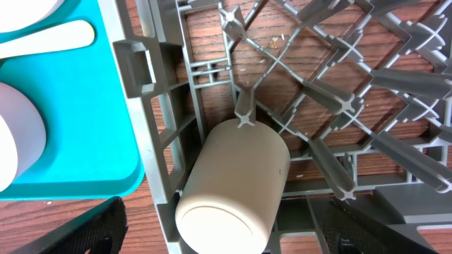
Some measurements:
Prompt: Distance, please: fingertips to the white cup near x=228, y=204. Round it. Write numbers in words.
Response: three centimetres

